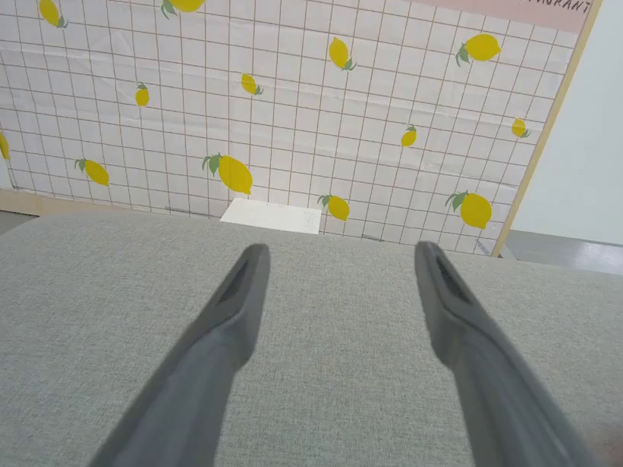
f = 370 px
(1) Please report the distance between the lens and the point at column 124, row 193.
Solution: Around 93.5 cm.
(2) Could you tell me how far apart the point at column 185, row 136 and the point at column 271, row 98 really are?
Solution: Around 21.7 cm.
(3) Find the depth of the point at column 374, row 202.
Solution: Around 89.2 cm.
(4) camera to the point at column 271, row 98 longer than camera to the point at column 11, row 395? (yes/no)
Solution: Yes.
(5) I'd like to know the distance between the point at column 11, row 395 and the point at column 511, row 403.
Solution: Around 25.6 cm.
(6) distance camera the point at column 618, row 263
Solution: Around 108.7 cm.
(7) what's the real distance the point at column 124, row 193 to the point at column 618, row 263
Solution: Around 142.9 cm.
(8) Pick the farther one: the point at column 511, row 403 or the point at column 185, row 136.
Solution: The point at column 185, row 136.
